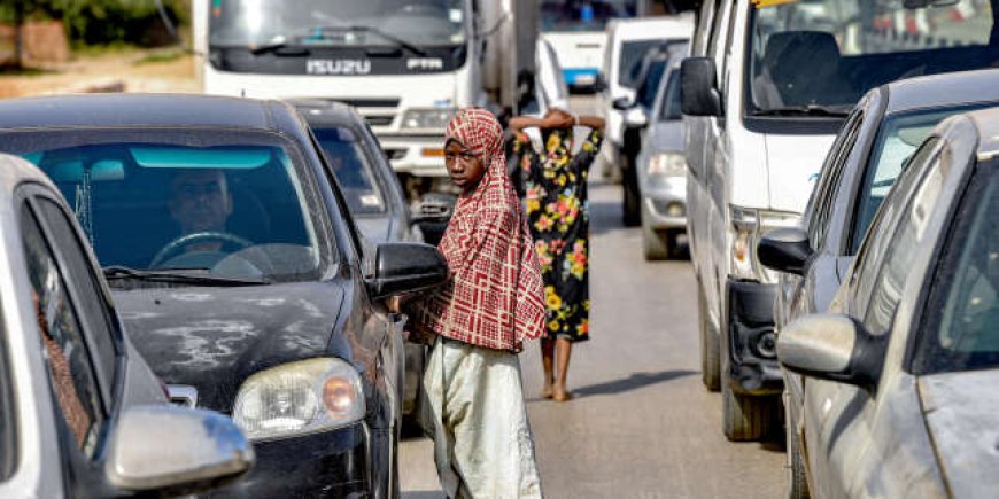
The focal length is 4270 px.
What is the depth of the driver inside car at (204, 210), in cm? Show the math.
Edge pixels: (201, 169), (201, 250)
Real span ≈ 26.1 cm
Apparent span = 250 - 169 = 81 px
Depth = focal length * real span / apparent span = 4270 * 26.1 / 81 = 1375.9 cm
